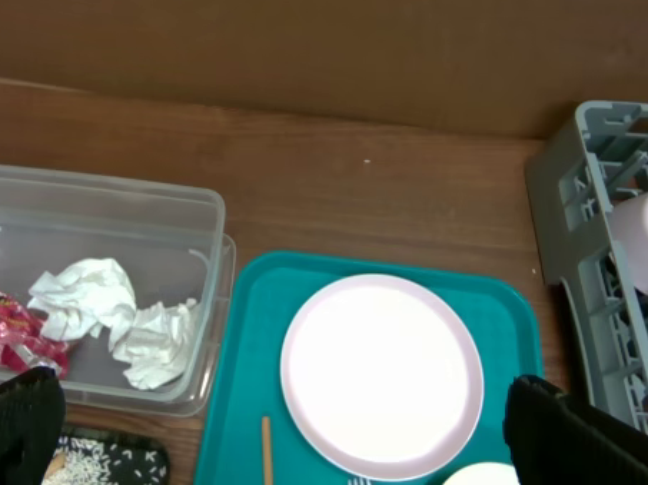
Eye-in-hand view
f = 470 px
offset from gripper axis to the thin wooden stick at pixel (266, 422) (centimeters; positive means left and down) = 1.8, 27.2
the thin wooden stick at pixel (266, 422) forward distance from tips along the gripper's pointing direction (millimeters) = 231
